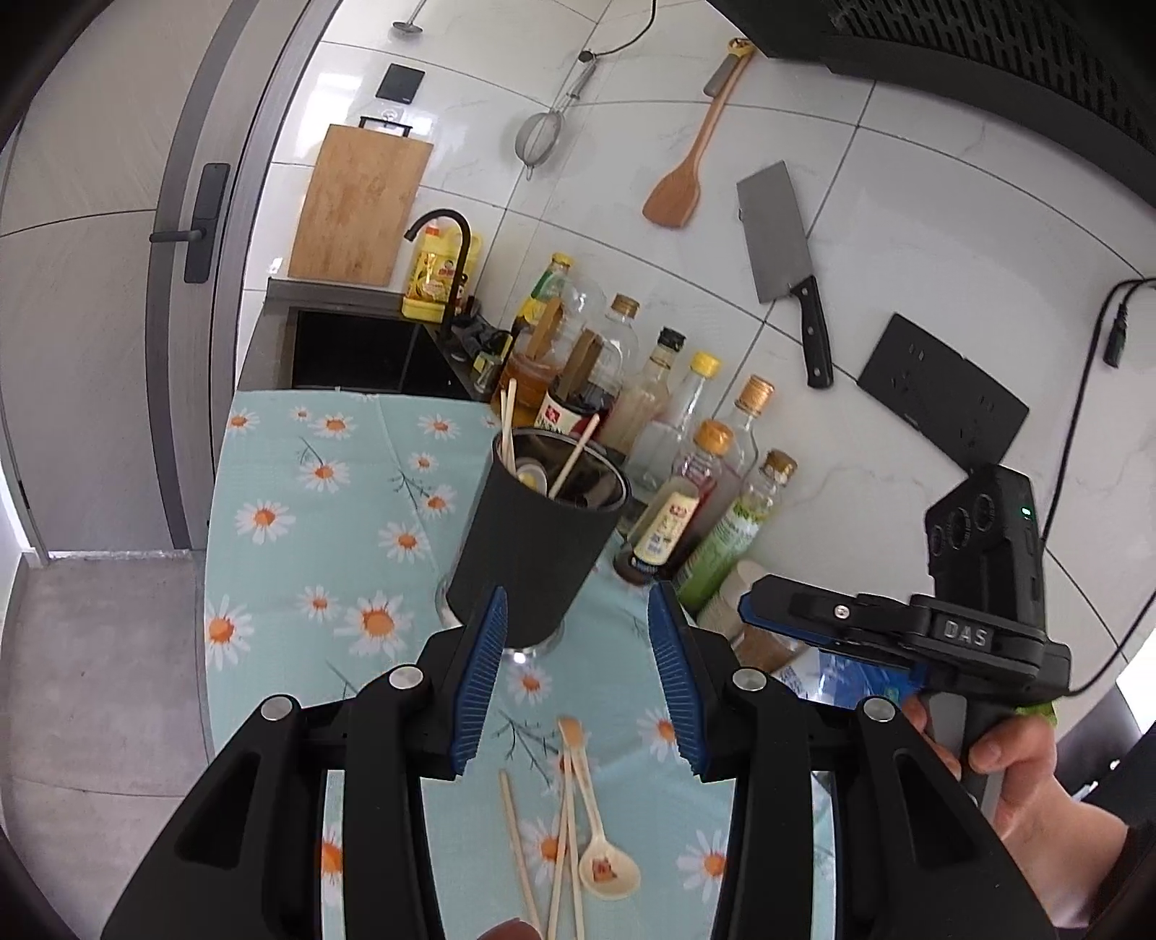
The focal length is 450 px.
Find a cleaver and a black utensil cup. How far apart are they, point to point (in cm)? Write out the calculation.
Cleaver: pixel (768, 207), depth ≈ 43.2 cm
Black utensil cup: pixel (532, 543), depth ≈ 29.3 cm
Offset across the image ≈ 45.7 cm
Depth offset = 43.2 - 29.3 = 13.9 cm
Distance = √(offset across the image² + depth offset²) = √(45.7² + 13.9²) = 47.8 cm
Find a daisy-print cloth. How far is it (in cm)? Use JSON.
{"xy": [343, 497], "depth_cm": 42.4}
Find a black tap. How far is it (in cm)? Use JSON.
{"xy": [435, 213], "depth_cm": 72.4}
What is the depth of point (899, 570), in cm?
35.5
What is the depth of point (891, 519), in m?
0.36
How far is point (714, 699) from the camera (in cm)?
7.6
